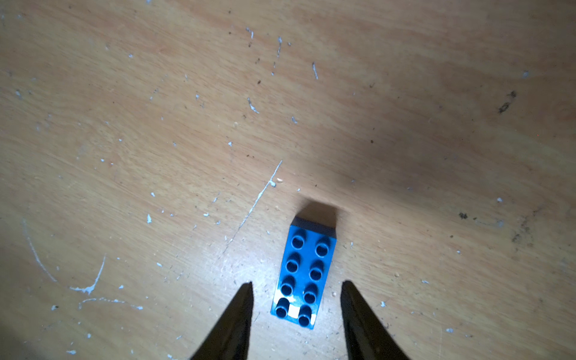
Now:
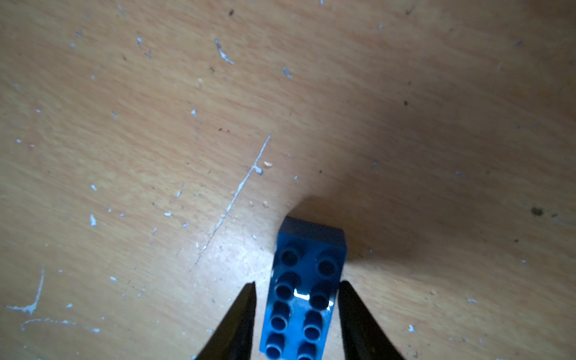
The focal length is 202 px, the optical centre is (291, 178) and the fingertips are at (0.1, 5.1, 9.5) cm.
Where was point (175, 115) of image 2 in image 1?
[217, 145]
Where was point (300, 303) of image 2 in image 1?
[302, 276]
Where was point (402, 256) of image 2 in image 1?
[374, 247]
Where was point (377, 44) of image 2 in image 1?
[352, 104]
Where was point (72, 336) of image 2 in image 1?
[119, 313]
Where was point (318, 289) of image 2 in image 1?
[315, 265]
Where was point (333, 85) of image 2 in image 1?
[324, 129]
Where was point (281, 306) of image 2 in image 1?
[289, 277]
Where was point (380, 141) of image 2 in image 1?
[356, 165]
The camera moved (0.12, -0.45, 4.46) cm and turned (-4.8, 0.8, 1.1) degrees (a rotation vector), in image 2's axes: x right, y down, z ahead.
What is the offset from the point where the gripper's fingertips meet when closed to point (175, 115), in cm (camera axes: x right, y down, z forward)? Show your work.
In image 1: (217, 145)
Lens distortion: small
Without the rotation = (217, 145) rotated by (4.8, -0.8, -1.1) degrees = (212, 129)
Disparity in x = 212 - 175 = 37 px
Pixels from centre = 212 - 291 = -79 px
Depth = (focal length * move right - pixels from centre * move ahead) / disparity = (202 * 0.12 - (-79) * 4.46) / 37 = (24.24 - (-352.34)) / 37 = 376.58 / 37 = 10.2 cm
Right of the camera: about -5.9 cm
Down from the camera: about -2.9 cm
From the fingertips = (right, down, depth) - fingertips = (-5.9, -2.9, 10.2) - (0.1, 5.1, 9.5) = (-6.0, -8.0, 0.7) cm
Between the fingers? no
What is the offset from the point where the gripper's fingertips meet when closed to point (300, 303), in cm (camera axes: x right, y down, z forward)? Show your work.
In image 1: (302, 276)
Lens distortion: small
Without the rotation = (302, 276) rotated by (4.8, -0.8, -1.1) degrees = (300, 256)
Disparity in y = 256 - 303 = -47 px
Pixels from centre = 256 - 178 = 78 px
Depth = (focal length * move down - pixels from centre * move ahead) / disparity = (202 * (-0.45) - 78 * 4.46) / (-47) = (-90.9 - 347.88) / (-47) = -438.78 / (-47) = 9.3 cm
Right of the camera: about 0.4 cm
Down from the camera: about 5.4 cm
From the fingertips = (right, down, depth) - fingertips = (0.4, 5.4, 9.3) - (0.1, 5.1, 9.5) = (0.3, 0.3, -0.2) cm
Between the fingers? yes
